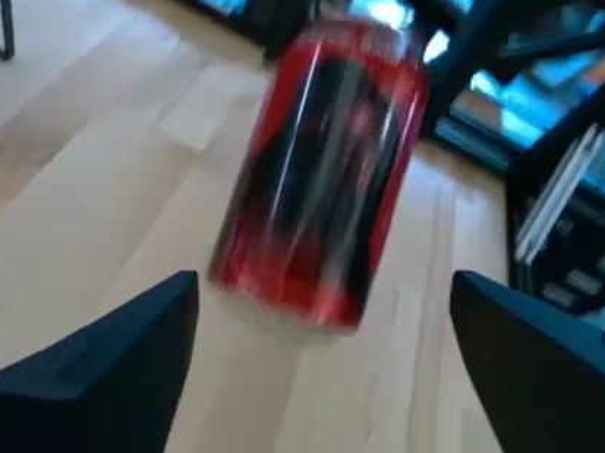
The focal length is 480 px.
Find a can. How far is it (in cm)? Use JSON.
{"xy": [317, 172], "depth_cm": 16.6}
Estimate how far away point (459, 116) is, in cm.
58.9
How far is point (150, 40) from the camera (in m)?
0.483
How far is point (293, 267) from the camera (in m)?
0.162
